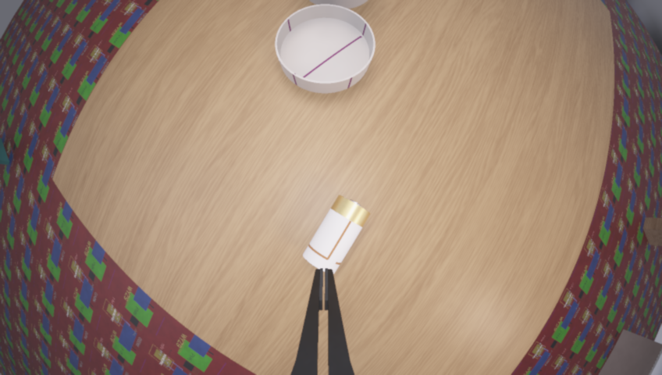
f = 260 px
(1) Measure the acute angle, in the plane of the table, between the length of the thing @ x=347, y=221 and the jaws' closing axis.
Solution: 60°
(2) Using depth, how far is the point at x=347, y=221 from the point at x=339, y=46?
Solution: 14 cm
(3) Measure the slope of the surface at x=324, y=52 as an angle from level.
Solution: 0°
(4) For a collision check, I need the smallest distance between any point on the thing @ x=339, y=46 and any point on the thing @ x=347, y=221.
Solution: 8 cm
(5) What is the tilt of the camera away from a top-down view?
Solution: 3°
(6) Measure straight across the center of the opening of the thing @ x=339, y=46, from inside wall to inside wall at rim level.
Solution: 8 cm
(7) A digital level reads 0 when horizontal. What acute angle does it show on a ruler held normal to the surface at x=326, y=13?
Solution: 3°
